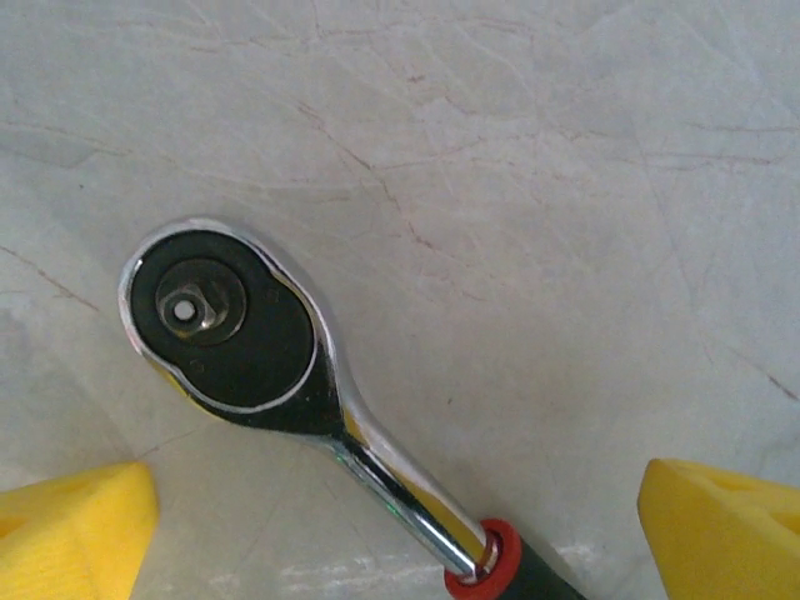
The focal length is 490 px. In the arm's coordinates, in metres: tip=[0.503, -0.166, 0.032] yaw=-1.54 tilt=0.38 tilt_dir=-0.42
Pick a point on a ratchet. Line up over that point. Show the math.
Ratchet: pixel (250, 338)
Spot straight below the gripper: (395, 483)
Error right in the image ≈ -0.025 m
Error up in the image ≈ 0.032 m
Image right, in the arm's axes = (cos(yaw), sin(yaw)) = (cos(-1.54), sin(-1.54)) = (0.031, -1.000)
Image up, in the arm's axes = (-sin(yaw), cos(yaw)) = (1.000, 0.031)
Move = error right * image right + error up * image up = -0.025 * (0.031, -1.000) + 0.032 * (1.000, 0.031) = (0.031, 0.026) m
Target = tip + move = (0.503, -0.166) + (0.031, 0.026) = (0.534, -0.140) m
Distance to move = sqrt(0.031^2 + 0.026^2) = 0.040 m
Lined up before moving (within 0.02 m)? 0.040 >= 0.02, so no
